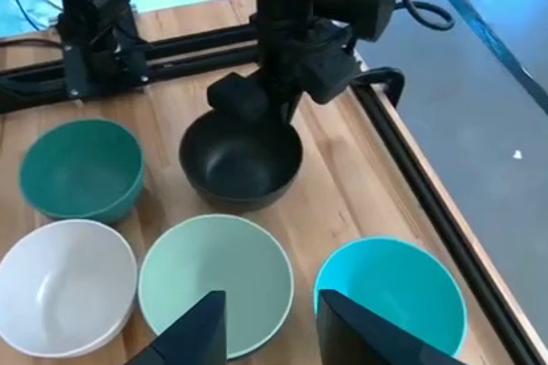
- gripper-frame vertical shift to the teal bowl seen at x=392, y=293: Down: 17.8 cm.
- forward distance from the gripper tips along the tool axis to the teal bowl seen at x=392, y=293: 33.9 cm.
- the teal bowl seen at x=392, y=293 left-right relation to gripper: Right.
